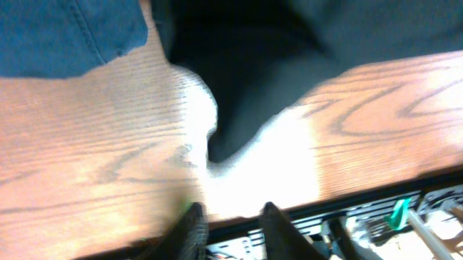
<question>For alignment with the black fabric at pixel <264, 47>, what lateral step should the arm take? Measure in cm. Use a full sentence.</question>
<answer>The sideways correction needed to align the end effector with the black fabric at pixel <264, 47> is 2.7 cm right.</answer>
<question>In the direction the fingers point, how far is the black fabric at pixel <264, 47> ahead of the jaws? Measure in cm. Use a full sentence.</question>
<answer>The approach-axis offset between the TCP and the black fabric at pixel <264, 47> is 14.3 cm.</answer>
